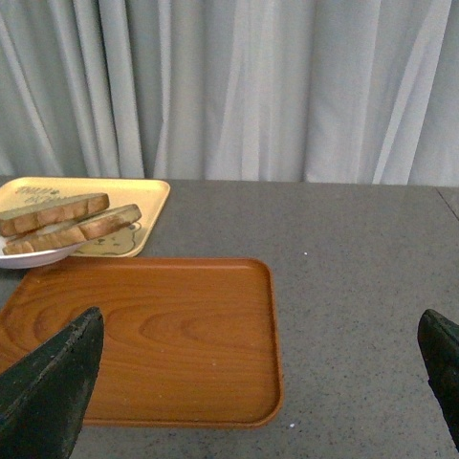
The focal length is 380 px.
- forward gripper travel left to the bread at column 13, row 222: 307 mm
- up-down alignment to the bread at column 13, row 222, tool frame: down 137 mm
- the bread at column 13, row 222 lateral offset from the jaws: left 257 mm
